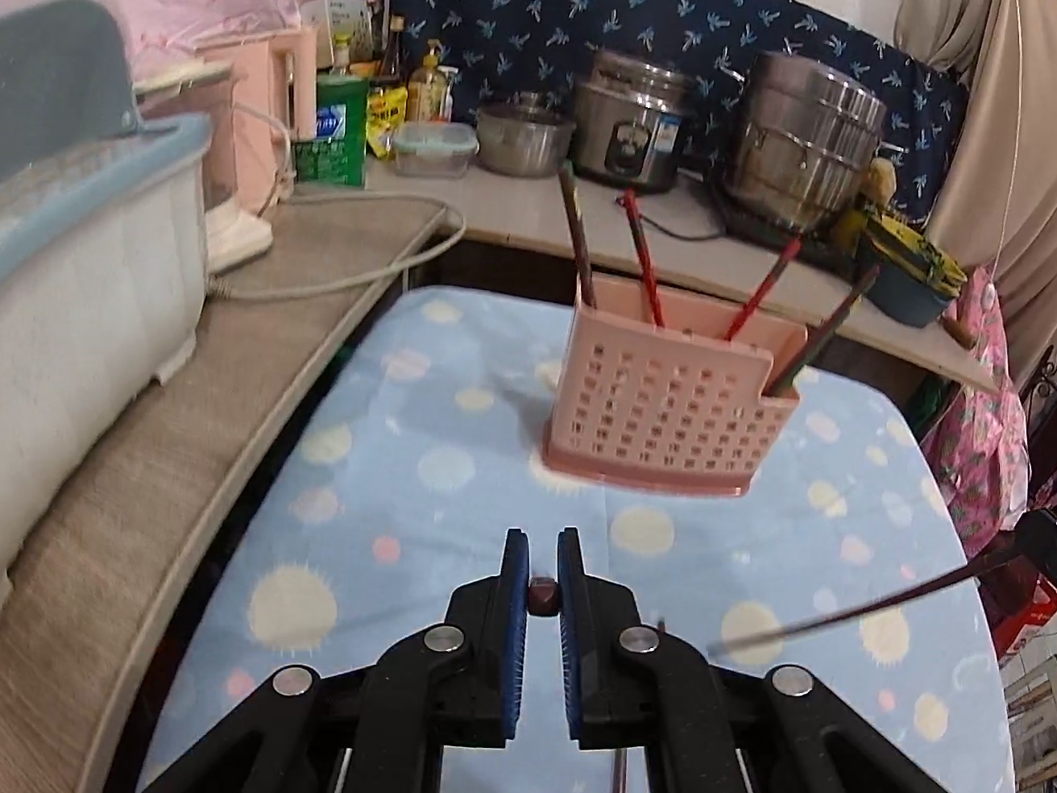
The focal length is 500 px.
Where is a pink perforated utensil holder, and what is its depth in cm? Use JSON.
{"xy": [654, 408], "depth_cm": 34.3}
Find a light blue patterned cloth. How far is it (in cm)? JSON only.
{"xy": [408, 477], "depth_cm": 36.7}
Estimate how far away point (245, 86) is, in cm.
41.4
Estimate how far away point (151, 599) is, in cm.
19.4
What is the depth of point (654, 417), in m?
0.349
